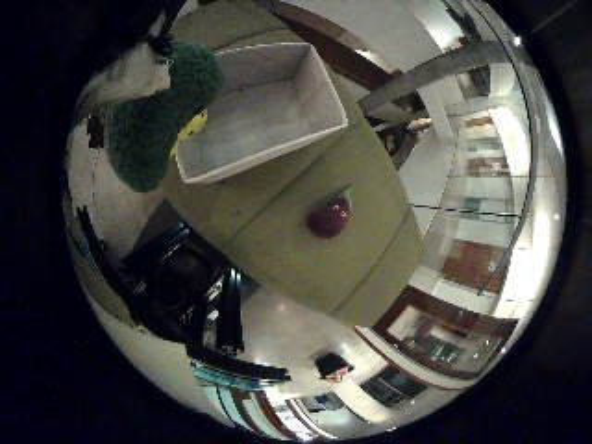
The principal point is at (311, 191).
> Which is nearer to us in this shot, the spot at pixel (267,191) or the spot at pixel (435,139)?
The spot at pixel (267,191).
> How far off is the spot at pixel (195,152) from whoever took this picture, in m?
0.23 m.
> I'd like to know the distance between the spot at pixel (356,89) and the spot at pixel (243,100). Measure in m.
5.24 m.
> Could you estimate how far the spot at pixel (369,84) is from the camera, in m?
4.06 m.
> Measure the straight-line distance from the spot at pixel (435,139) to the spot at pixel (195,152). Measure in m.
6.40 m.
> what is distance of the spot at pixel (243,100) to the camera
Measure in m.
0.32 m.
